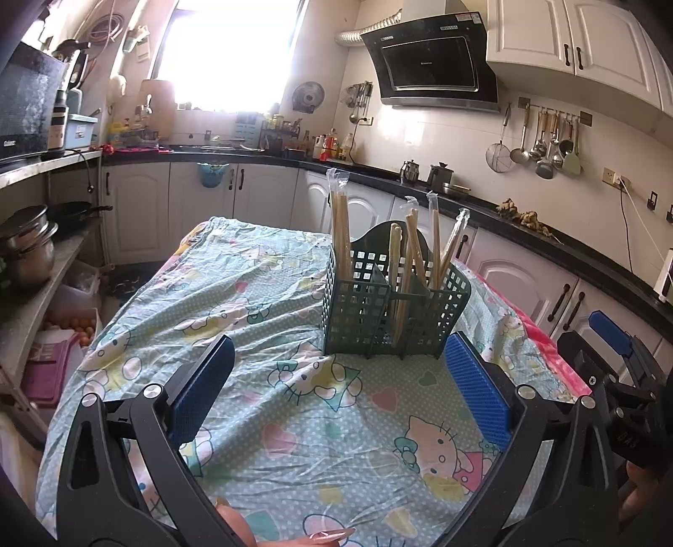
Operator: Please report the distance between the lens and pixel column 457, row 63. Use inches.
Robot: Estimated at 37.8in.
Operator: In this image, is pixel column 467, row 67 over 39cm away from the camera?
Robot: Yes.
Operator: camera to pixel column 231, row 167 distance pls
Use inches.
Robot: It's 52.7in away.
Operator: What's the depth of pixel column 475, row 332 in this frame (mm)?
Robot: I'd say 407mm.
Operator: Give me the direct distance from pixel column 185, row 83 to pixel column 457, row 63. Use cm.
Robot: Just about 184.6cm.
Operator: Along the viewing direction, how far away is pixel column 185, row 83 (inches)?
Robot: It's roughly 52.1in from the lens.
